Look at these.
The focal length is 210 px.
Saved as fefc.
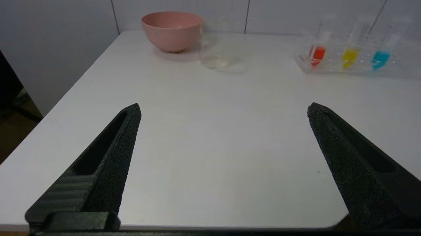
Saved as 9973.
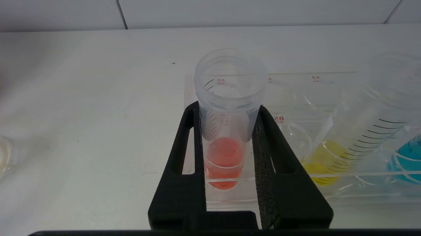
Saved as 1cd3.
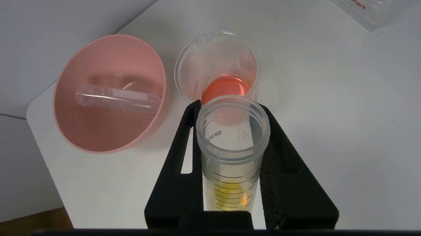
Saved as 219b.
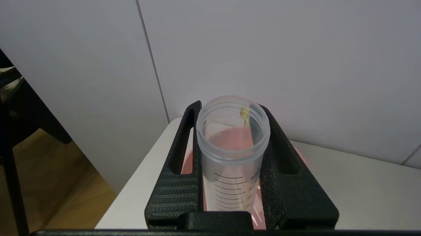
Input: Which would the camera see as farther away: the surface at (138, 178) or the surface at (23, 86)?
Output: surface at (23, 86)
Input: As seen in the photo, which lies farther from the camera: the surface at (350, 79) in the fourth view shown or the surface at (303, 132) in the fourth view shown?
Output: surface at (303, 132) in the fourth view shown
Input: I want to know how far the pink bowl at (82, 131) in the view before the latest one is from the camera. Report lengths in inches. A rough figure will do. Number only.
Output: 11
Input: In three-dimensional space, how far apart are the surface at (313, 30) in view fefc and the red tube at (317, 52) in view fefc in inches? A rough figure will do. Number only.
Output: 10
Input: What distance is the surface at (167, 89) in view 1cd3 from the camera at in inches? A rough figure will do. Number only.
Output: 10
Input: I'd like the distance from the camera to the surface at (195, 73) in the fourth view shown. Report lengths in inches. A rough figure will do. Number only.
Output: 13
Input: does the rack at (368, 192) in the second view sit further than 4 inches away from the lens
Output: Yes
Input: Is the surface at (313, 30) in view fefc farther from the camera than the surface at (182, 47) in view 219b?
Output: Yes
